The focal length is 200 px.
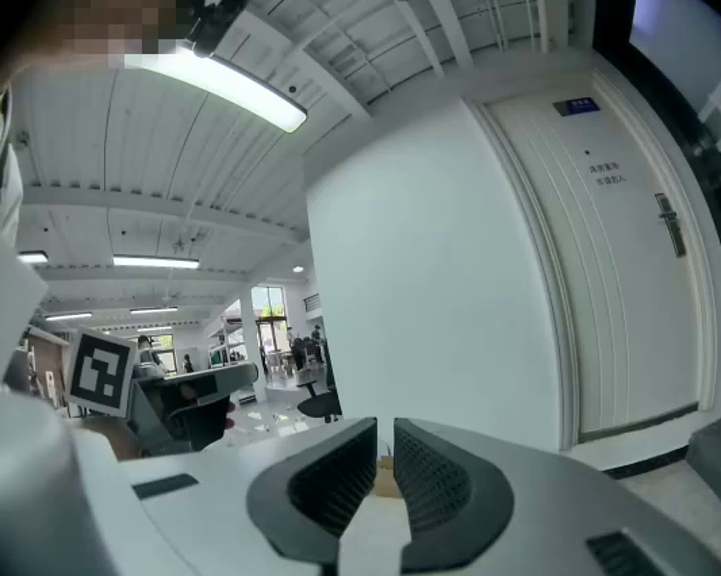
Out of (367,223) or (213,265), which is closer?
(367,223)

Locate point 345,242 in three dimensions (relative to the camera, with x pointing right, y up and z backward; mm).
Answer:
(-117, 350, -1581)

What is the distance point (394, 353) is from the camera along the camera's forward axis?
1.26 metres

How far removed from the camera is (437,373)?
1077 millimetres

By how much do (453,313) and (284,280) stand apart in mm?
4527

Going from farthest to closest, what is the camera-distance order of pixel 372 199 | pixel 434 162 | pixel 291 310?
pixel 291 310
pixel 372 199
pixel 434 162

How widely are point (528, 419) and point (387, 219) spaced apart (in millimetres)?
1497

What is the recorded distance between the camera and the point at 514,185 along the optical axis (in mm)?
866

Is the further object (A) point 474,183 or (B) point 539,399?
(A) point 474,183

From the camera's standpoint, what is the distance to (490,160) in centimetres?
95.7

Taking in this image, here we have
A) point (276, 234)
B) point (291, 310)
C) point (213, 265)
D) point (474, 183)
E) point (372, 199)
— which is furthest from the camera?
point (291, 310)

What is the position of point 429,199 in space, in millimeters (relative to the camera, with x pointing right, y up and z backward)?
(413, 556, -1180)

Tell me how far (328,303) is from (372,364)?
617 millimetres

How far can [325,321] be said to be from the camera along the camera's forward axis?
1.68 meters

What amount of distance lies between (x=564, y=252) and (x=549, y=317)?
35.3 cm

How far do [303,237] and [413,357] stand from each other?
2807mm

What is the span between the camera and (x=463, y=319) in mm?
1018

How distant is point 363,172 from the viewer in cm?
150.9

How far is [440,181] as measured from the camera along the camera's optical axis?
1142 mm

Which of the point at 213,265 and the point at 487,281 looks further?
the point at 213,265

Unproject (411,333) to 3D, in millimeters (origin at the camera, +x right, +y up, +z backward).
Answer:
(313, -276, -1199)

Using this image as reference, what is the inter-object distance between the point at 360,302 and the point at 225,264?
3.68 meters

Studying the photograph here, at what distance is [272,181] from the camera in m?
2.24
